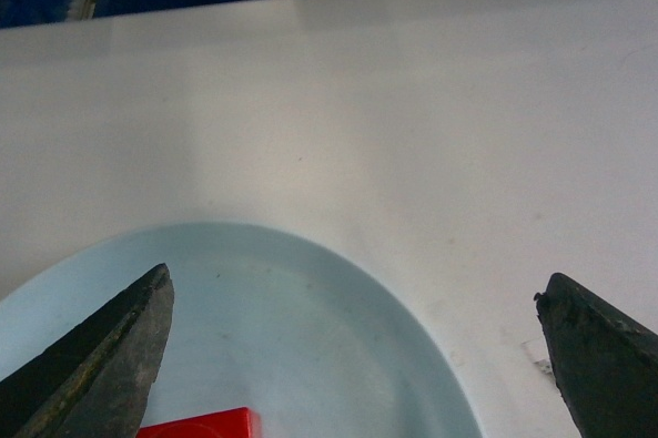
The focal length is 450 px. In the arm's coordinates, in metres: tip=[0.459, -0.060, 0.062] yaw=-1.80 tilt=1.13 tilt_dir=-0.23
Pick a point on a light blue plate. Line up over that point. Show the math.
Light blue plate: at (286, 328)
Going straight down, the gripper lands at: (342, 353)
Gap right in the image ≈ -0.019 m
Gap up in the image ≈ 0.008 m
Image right, in the arm's axes = (cos(yaw), sin(yaw)) = (cos(-1.80), sin(-1.80)) = (-0.227, -0.974)
Image up, in the arm's axes = (-sin(yaw), cos(yaw)) = (0.974, -0.227)
Move = gap right · image right + gap up · image up = -0.019 · (-0.227, -0.974) + 0.008 · (0.974, -0.227) = (0.012, 0.017) m
Target = tip + move = (0.459, -0.060) + (0.012, 0.017) = (0.471, -0.043) m
Length of the move = √(0.012² + 0.017²) = 0.021 m
Lined up before the move (within 0.02 m)? 0.021 ≥ 0.02, so no
